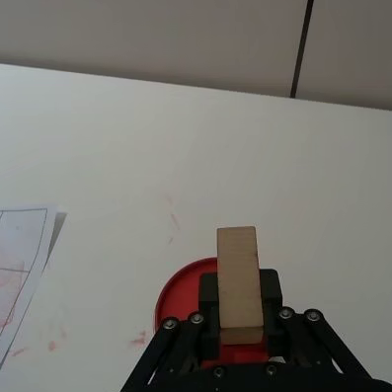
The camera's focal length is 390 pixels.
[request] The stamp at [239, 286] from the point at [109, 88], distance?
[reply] Approximately 23.4 centimeters
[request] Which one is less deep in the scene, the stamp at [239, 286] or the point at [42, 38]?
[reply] The stamp at [239, 286]
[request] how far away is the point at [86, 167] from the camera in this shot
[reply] Approximately 28.8 centimeters
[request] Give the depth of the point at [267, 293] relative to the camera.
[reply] Approximately 16.0 centimeters
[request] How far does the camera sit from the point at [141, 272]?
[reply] Approximately 24.1 centimeters
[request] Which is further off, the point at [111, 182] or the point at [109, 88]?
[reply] The point at [109, 88]
